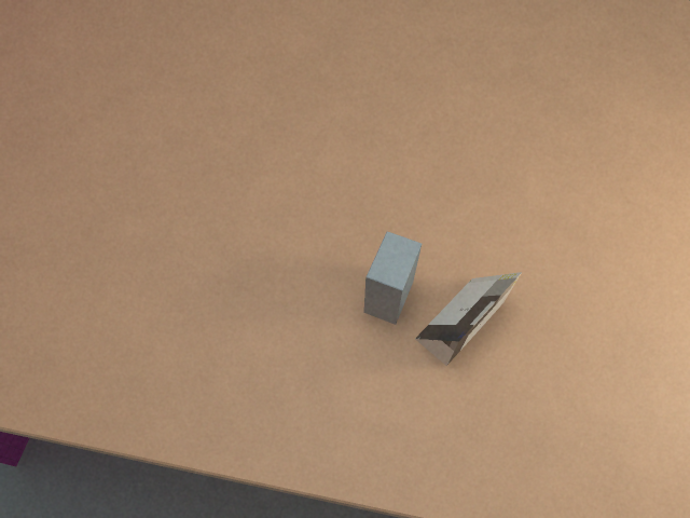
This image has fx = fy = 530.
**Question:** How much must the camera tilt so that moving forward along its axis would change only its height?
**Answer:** 29 degrees

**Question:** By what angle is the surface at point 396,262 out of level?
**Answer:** 0 degrees

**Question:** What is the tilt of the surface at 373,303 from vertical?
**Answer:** 0 degrees

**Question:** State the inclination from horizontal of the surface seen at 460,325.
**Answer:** 59 degrees

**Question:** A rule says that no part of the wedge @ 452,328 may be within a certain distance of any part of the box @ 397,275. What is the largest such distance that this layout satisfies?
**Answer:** 2.5 centimetres

